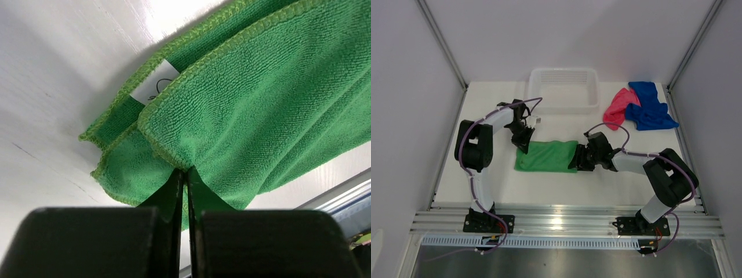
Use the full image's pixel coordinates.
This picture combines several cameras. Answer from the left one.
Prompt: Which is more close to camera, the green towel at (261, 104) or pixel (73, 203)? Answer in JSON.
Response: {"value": "green towel at (261, 104)"}

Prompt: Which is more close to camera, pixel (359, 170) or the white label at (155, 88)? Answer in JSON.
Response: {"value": "white label at (155, 88)"}

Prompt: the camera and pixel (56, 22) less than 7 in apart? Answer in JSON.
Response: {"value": true}

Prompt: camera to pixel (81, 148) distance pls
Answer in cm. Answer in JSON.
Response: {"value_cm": 12.8}

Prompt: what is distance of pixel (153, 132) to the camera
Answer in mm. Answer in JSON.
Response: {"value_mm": 109}

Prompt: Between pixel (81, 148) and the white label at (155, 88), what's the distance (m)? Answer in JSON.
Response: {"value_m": 0.058}

